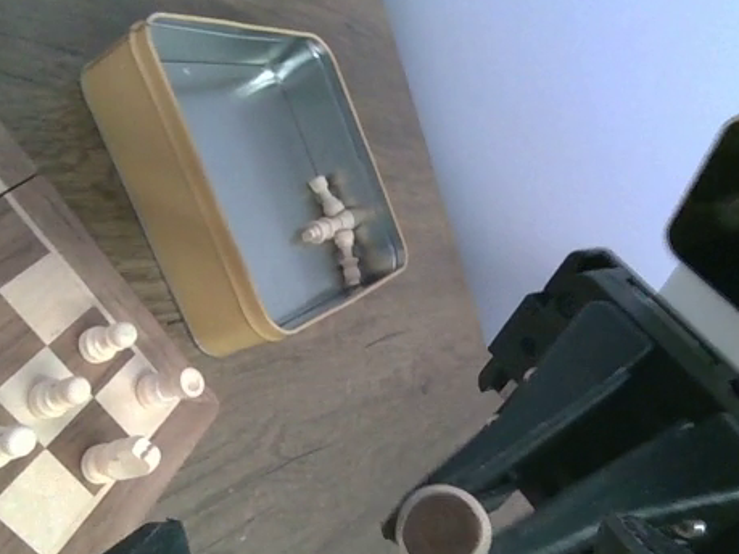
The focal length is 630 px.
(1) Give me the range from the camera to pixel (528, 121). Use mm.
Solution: 719
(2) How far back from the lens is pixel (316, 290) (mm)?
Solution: 474
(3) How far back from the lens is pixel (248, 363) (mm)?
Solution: 397
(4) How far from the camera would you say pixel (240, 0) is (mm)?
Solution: 503
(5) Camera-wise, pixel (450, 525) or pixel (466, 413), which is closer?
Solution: pixel (450, 525)
